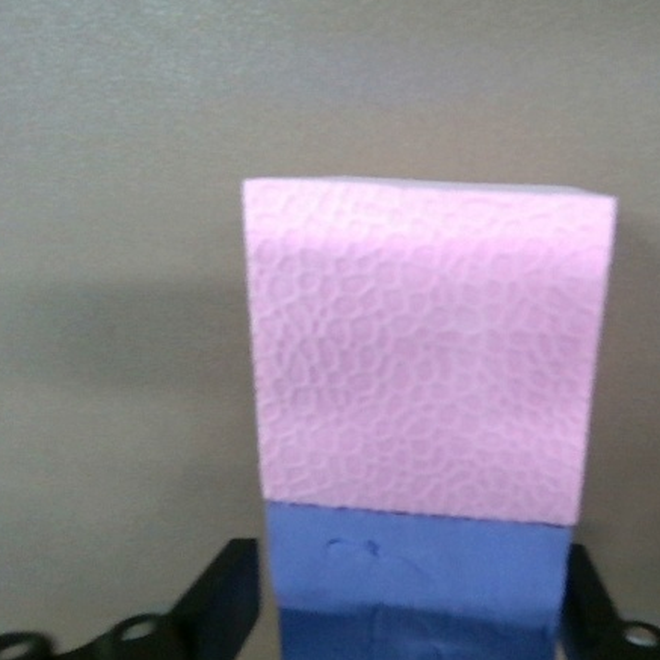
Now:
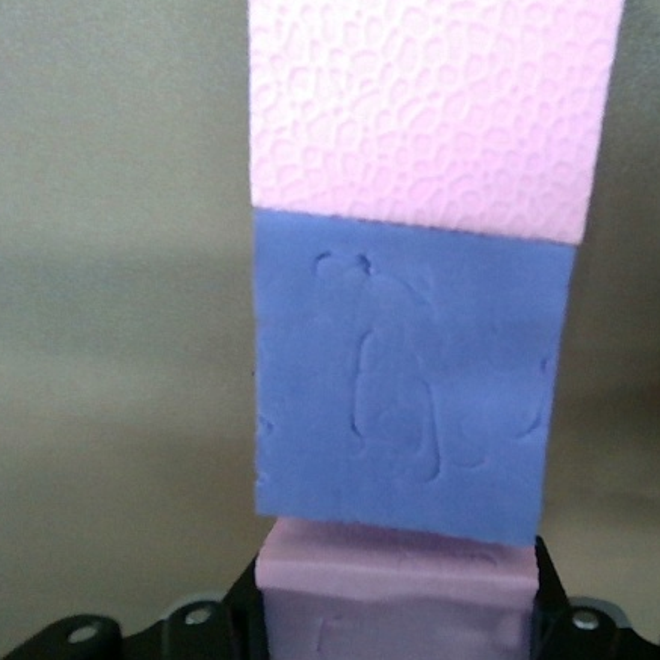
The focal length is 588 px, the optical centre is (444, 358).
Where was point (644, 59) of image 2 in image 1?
[636, 270]
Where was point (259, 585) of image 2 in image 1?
on the gripper
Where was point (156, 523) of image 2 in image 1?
out of view
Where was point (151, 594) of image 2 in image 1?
out of view
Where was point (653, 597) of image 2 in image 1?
out of view
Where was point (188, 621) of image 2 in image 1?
on the gripper
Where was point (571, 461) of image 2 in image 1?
hidden
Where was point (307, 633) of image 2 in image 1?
out of view
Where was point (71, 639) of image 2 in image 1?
on the gripper
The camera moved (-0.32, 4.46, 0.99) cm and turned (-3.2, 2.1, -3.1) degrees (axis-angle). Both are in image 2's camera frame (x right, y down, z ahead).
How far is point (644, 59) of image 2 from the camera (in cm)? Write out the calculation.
Same point in image 1: (636, 270)
Lens distortion: small
Corrected for the turn = (636, 270) rotated by (3.2, -2.1, 3.1) degrees = (619, 247)
Disparity in y = 247 - 59 = 188 px
Pixels from centre = 247 - 358 = -111 px
Depth = (focal length * move down - pixels from centre * move ahead) / disparity = (588 * 4.46 - (-111) * 0.99) / 188 = (2622.48 - (-109.89)) / 188 = 2732.37 / 188 = 14.5 cm
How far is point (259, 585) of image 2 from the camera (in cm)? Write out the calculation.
Same point in image 1: it moves with the camera, so can't triangulate
Estimated depth: about 12.5 cm
